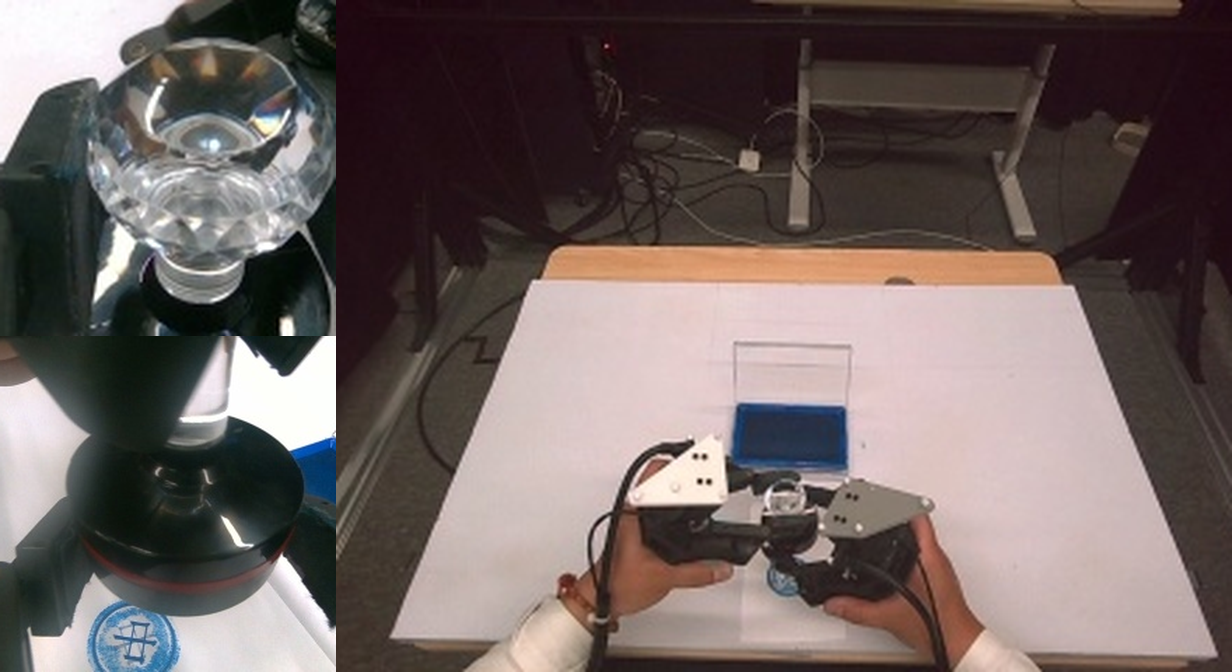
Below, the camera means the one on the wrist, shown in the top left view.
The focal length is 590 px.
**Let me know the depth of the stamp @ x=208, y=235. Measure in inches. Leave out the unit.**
3.0

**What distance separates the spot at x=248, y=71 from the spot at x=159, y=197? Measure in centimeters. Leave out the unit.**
2.2

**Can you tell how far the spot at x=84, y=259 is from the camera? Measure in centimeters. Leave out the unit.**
8.8

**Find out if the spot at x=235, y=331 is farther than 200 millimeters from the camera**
No

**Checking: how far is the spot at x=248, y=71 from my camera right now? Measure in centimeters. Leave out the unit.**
8.3

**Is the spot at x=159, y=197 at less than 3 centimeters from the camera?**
No

